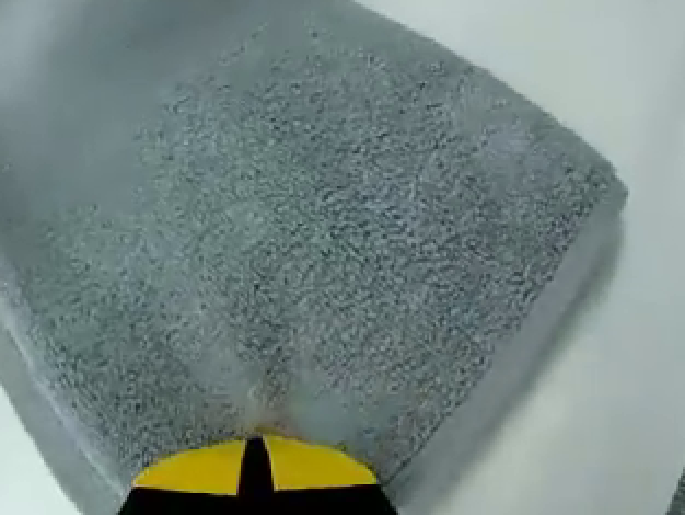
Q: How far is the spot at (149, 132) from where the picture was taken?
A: About 14.5 cm.
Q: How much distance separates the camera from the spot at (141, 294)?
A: 12.5 cm, roughly.
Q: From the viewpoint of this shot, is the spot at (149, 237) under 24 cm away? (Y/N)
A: Y
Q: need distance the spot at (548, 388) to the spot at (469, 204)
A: ~6.0 cm
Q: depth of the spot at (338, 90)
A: Roughly 14.2 cm from the viewpoint.
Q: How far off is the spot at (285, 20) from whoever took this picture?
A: Roughly 15.6 cm.
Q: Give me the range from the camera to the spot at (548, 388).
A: That's 12.6 cm.
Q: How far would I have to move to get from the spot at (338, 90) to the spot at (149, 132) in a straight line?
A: Roughly 6.5 cm in a straight line.
